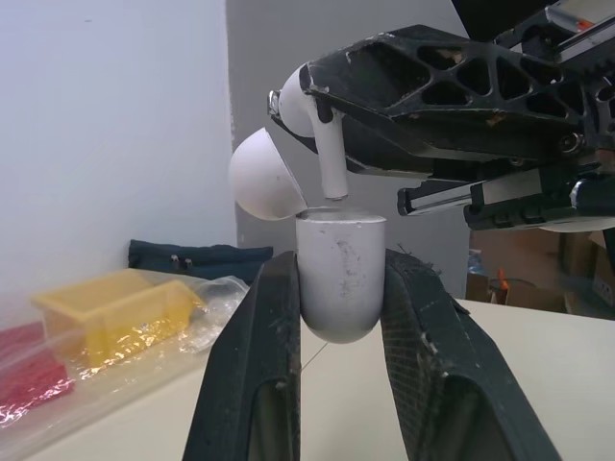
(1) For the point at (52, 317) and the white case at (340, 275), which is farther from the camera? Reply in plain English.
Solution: The point at (52, 317) is the farther one.
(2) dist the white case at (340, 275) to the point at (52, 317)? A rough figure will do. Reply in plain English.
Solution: 53 cm or so.
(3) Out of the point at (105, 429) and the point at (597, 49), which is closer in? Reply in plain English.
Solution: Pretty sure it's the point at (597, 49).
